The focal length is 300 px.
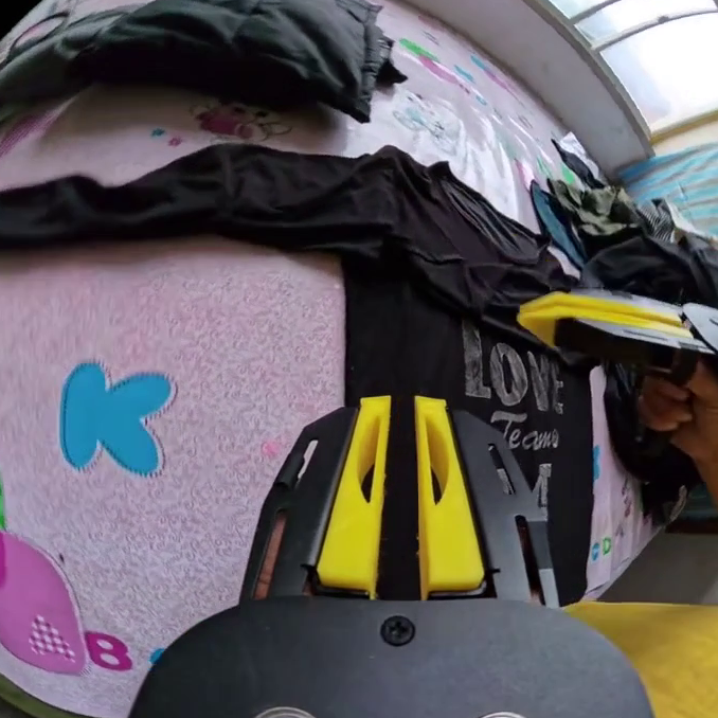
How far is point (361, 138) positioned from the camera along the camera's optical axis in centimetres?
38.2

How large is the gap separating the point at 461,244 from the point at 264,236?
280 millimetres

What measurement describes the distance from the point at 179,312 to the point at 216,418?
9.5 cm

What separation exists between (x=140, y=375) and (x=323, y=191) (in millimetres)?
257

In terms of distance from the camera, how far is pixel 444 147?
18.88 inches

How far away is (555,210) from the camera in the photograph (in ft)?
2.111

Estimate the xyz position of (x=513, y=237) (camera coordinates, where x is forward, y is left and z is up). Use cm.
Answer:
(48.7, -27.7, 23.4)

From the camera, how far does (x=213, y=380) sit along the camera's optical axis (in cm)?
23.2

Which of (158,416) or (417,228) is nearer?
(158,416)

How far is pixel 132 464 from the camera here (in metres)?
0.187

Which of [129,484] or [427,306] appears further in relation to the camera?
[427,306]

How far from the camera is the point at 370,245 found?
32.1 centimetres

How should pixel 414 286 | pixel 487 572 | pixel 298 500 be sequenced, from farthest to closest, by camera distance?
pixel 414 286
pixel 298 500
pixel 487 572

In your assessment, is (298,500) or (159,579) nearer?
(298,500)

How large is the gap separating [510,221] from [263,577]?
627mm

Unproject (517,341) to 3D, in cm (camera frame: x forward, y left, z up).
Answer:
(41.3, -23.8, 3.3)

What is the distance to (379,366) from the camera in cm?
29.9

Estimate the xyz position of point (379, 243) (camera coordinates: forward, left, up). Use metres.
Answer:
(0.329, -0.021, 0.132)

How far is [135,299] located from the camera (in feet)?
0.709

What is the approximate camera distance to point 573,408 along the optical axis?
0.457m

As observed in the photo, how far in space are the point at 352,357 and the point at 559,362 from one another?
0.407 meters

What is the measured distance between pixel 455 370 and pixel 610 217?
3.470 ft

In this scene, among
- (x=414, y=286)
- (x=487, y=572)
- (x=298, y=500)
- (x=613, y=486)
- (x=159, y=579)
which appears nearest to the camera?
(x=487, y=572)
